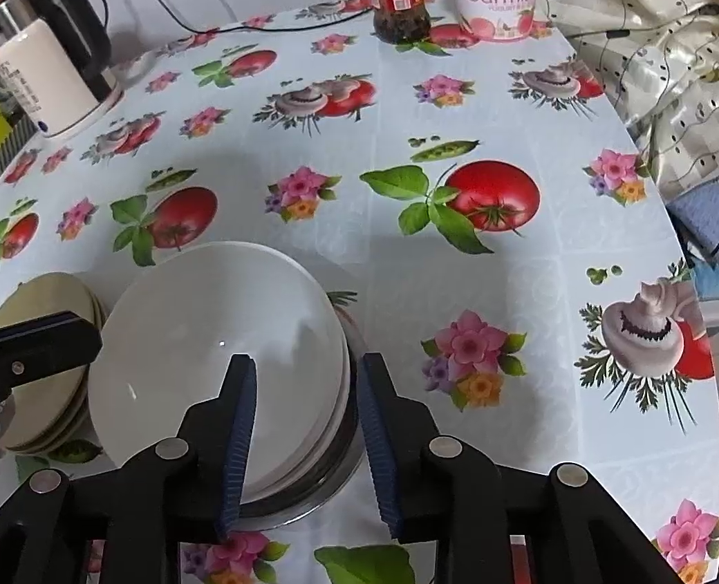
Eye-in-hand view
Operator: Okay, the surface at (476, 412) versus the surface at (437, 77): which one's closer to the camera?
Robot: surface at (476, 412)
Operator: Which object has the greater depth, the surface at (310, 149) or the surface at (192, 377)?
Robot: surface at (310, 149)
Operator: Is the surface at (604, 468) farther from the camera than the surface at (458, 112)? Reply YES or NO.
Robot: NO
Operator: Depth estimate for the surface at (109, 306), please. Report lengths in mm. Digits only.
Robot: 292
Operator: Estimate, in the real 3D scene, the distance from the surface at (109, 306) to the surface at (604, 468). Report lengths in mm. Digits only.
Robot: 351
